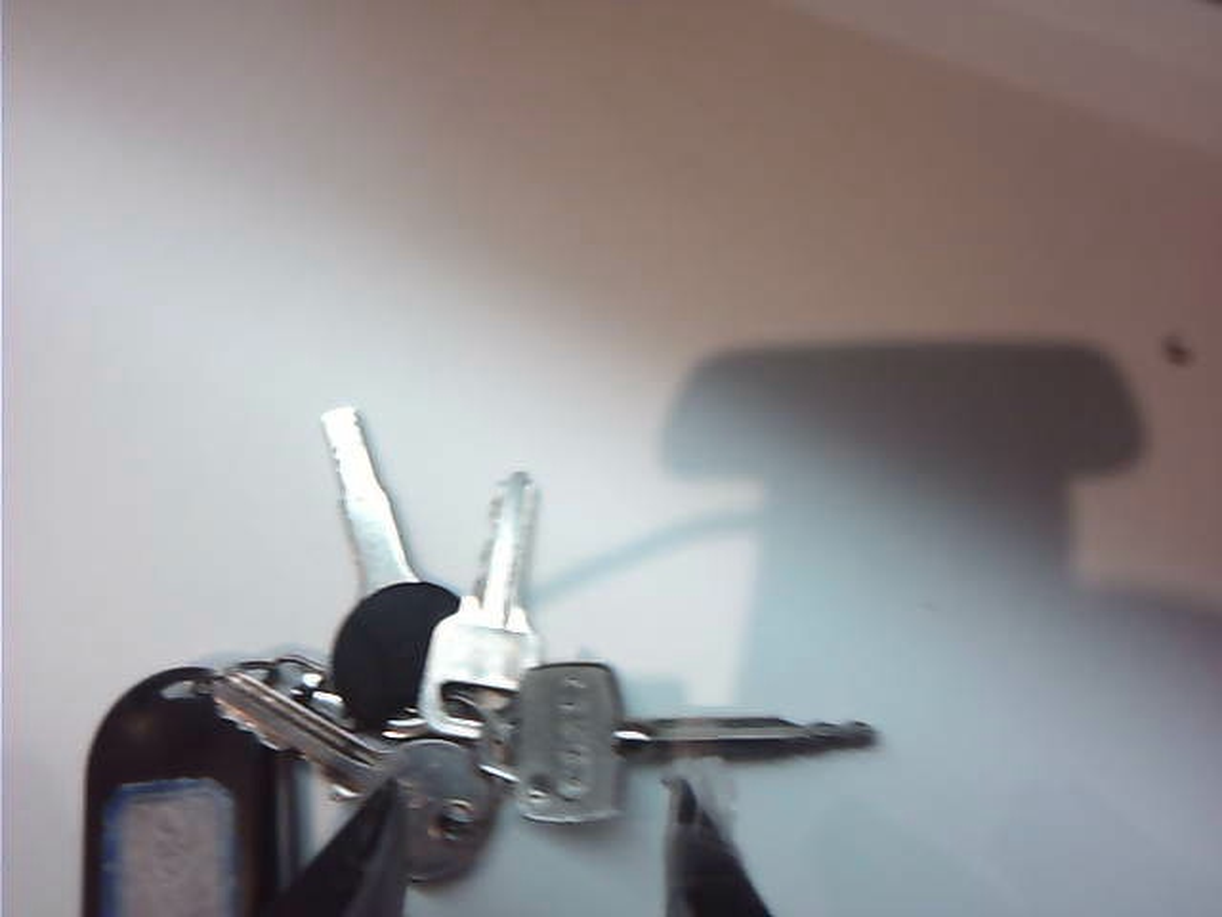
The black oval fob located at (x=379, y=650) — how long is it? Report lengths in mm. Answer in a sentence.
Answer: The true length of the black oval fob located at (x=379, y=650), not its pixel size, is 27 millimetres.
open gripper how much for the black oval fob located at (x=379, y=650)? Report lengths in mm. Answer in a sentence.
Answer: Width-wise, the black oval fob located at (x=379, y=650) comes in at 17 millimetres.
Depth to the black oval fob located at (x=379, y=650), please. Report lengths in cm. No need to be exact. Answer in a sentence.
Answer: The distance between the lens and the black oval fob located at (x=379, y=650) is 16 centimetres.
